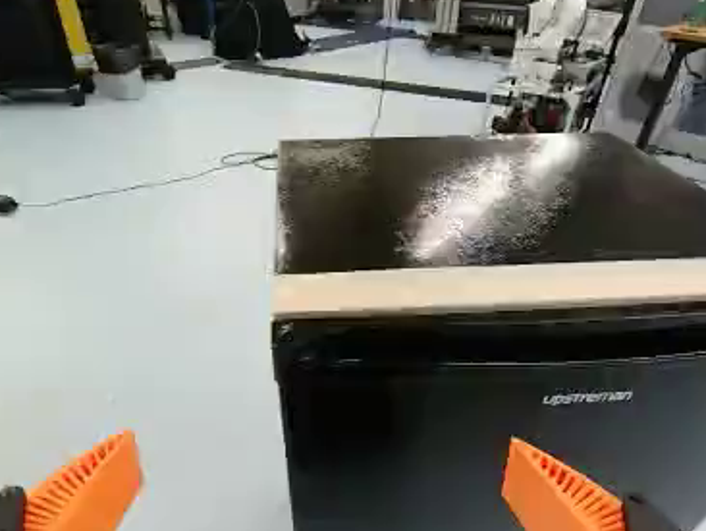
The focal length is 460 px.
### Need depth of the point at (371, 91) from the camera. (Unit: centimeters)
444

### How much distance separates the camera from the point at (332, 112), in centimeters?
381

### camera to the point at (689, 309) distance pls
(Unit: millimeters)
361

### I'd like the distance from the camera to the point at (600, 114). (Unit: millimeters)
3286

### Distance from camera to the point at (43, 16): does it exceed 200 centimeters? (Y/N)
Y.

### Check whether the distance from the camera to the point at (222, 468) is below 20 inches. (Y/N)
N.

